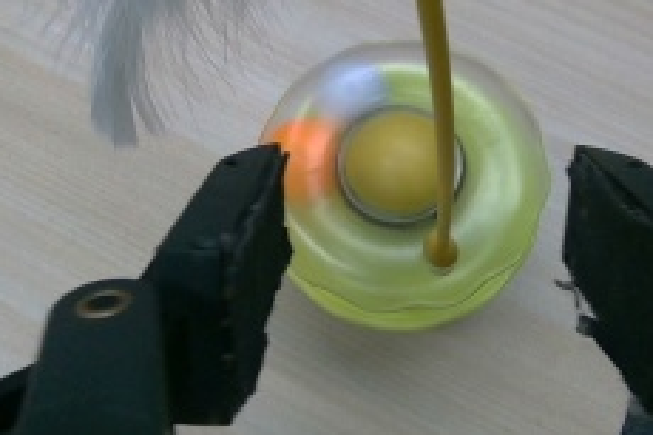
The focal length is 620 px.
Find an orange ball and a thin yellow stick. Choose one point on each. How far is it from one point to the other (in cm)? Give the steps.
Orange ball: pixel (305, 135), depth ≈ 17.9 cm
Thin yellow stick: pixel (438, 240), depth ≈ 16.3 cm
Difference in the image plane ≈ 4.6 cm
Depth difference = 17.9 - 16.3 = 1.6 cm
Distance = sqrt(difference in the image plane^2 + depth difference^2) = sqrt(4.6^2 + 1.6^2) = 4.9 cm
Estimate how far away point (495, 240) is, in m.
0.172
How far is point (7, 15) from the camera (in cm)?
25.0
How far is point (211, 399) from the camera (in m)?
0.075
